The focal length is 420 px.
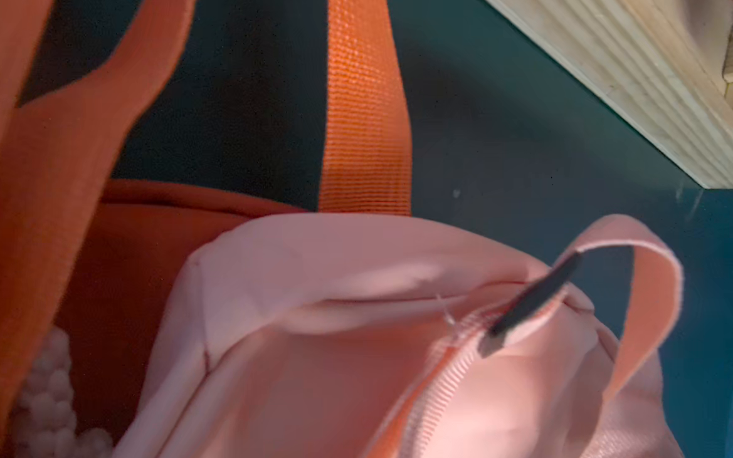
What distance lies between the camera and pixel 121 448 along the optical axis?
0.085 meters

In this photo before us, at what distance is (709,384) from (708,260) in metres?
0.156

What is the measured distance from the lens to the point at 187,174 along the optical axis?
143mm

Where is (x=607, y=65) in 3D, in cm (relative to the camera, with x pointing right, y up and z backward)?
(14.2, 9.0, -25.4)

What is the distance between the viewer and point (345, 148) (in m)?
0.125

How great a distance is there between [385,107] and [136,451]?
10.5 centimetres

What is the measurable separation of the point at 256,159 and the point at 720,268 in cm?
55.3

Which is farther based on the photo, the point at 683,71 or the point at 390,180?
the point at 683,71

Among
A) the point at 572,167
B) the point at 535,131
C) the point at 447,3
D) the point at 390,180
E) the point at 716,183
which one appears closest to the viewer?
the point at 390,180

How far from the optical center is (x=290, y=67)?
16.0cm

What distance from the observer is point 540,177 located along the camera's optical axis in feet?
0.866

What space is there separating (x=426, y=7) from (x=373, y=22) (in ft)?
0.273

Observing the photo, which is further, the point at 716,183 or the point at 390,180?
the point at 716,183

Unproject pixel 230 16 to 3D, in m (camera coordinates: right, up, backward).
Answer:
(-0.047, 0.068, -0.146)

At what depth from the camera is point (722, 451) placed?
57.8 cm

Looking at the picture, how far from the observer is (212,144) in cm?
14.7

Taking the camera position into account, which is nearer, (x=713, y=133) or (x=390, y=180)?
(x=390, y=180)

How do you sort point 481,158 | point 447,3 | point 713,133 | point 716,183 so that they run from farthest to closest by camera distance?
point 716,183
point 713,133
point 481,158
point 447,3

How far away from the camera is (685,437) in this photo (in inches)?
18.86

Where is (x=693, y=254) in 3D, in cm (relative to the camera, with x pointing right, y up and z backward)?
(32.6, -2.4, -42.9)

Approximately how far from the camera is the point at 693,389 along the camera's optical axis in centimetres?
48.0

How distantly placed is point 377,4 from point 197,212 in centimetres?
8.0

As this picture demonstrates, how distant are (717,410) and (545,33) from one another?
0.560 m
